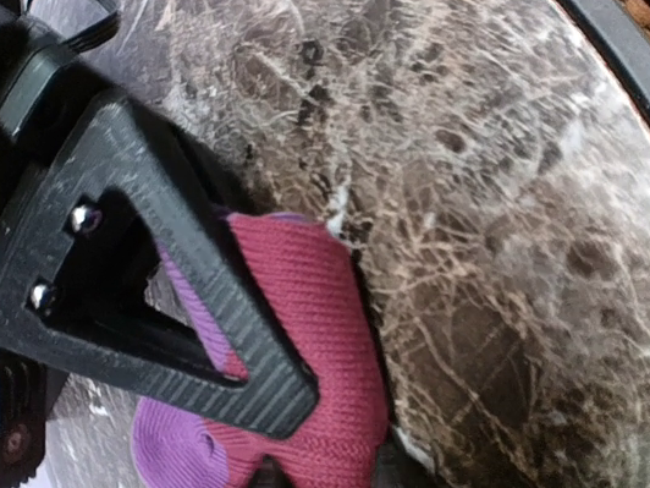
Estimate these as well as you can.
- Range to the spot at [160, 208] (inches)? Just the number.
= 3.1
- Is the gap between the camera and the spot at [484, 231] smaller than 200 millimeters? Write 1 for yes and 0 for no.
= 1
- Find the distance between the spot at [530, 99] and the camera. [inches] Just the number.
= 3.0
